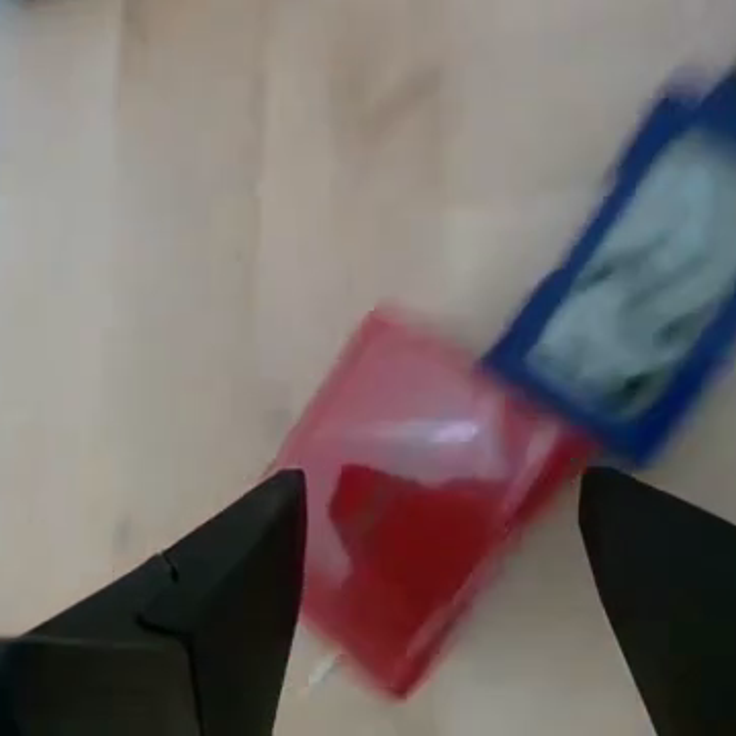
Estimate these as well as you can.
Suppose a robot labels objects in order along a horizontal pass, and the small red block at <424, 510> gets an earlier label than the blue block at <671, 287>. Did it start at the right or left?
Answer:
left
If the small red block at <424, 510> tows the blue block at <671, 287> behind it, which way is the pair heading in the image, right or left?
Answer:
left
